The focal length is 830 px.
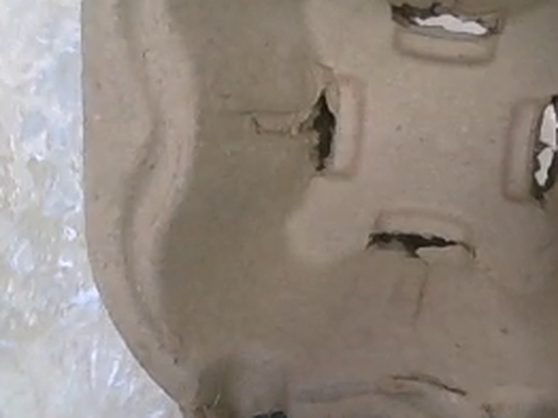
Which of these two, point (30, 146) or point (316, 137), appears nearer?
point (316, 137)

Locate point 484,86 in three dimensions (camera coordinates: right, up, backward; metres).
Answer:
(0.040, 0.024, -0.161)

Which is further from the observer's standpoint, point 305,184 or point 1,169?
point 1,169

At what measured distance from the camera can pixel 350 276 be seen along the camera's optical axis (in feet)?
0.527

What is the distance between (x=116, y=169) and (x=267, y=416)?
0.152 feet

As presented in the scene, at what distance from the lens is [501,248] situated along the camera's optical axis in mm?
158

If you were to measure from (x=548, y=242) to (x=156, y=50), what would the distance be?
0.254 ft

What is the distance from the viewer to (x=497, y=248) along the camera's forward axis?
15.9cm

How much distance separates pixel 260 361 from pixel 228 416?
0.037 ft

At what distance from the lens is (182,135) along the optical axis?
13.8 centimetres

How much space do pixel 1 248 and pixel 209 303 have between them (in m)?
0.141

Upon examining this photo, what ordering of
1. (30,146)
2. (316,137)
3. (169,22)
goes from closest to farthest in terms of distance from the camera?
(169,22) → (316,137) → (30,146)

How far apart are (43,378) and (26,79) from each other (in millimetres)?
91

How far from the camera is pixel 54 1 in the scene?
0.884 ft

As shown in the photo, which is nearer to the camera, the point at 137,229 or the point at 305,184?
the point at 137,229

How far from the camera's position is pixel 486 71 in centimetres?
16.1

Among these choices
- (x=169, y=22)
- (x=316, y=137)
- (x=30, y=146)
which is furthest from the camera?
(x=30, y=146)

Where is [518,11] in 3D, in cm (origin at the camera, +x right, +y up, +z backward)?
(4.5, 3.7, -15.4)

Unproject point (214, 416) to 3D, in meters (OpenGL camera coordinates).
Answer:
(-0.011, -0.036, -0.145)

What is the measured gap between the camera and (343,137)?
168 millimetres

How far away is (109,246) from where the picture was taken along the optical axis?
0.143 metres

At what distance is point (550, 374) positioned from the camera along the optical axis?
0.137 meters
